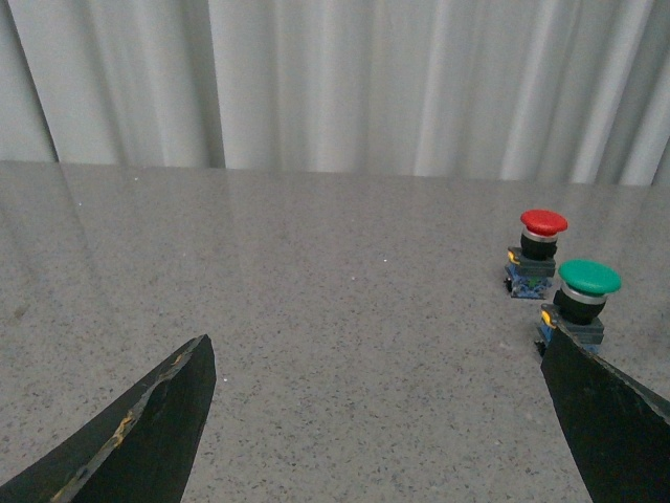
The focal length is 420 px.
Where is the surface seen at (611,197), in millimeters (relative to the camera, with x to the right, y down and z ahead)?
(417, -90, 623)

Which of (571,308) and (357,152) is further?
(357,152)

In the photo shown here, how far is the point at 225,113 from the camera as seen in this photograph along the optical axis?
65.0 cm

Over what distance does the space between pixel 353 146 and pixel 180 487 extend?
638 millimetres

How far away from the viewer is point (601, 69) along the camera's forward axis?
23.77 inches

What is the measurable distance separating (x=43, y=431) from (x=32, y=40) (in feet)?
2.050

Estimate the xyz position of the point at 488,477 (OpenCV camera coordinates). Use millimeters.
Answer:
(86, 122, 231)

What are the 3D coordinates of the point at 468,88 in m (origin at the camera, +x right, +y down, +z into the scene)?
(0.204, -0.257, 0.633)

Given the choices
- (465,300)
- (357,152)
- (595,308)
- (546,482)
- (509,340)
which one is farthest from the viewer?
(357,152)

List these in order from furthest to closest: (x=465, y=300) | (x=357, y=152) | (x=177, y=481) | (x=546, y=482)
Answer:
(x=357, y=152)
(x=465, y=300)
(x=546, y=482)
(x=177, y=481)

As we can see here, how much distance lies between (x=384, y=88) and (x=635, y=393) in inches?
24.79

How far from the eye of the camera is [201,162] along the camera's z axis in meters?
0.715

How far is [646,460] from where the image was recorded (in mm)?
71

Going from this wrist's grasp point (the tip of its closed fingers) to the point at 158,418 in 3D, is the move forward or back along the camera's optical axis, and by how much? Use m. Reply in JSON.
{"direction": "back", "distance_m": 0.028}

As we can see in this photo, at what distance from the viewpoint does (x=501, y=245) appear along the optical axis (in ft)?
1.560

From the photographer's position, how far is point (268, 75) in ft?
2.098

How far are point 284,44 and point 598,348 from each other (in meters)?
0.568

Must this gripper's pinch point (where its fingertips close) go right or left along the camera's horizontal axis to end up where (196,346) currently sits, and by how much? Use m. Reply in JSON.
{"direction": "left", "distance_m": 0.039}

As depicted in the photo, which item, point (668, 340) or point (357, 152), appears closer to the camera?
point (668, 340)

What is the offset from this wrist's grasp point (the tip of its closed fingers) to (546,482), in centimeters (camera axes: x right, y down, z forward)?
(10.9, 10.3, 12.7)

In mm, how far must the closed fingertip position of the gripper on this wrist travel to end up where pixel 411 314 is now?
267

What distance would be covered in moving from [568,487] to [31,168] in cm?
84.9

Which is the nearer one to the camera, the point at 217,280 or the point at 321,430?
the point at 321,430

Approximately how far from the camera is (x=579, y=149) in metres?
0.661

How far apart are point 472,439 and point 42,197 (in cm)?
63.4

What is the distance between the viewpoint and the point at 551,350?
9.8 cm

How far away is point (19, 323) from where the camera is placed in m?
0.344
